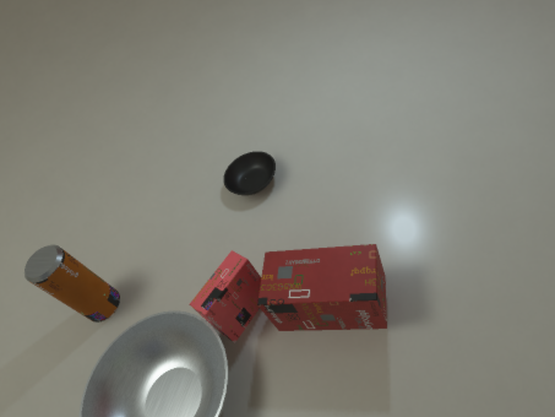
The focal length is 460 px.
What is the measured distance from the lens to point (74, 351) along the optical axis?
65.1 cm

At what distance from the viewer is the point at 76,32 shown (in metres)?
1.297

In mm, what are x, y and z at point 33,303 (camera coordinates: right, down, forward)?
(-380, 148, 730)

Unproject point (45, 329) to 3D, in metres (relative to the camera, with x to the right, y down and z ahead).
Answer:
(-0.341, 0.178, 0.691)

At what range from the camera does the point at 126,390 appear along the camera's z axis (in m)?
0.573

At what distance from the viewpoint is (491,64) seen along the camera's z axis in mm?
718

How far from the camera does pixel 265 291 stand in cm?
51.5

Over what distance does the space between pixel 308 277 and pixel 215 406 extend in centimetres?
18.1

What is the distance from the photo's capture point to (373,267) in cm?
48.9

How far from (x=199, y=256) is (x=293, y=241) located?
0.477 ft

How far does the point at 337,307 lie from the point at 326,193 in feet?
0.731

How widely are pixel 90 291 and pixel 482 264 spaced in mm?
501

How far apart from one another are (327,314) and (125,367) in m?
0.268

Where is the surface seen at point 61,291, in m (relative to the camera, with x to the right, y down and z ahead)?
(-0.272, 0.104, 0.590)

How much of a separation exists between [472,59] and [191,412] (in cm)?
67.3

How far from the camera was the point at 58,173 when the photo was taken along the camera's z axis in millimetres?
918

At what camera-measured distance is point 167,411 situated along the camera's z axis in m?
0.551

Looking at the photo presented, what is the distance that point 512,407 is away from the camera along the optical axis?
17.36 inches
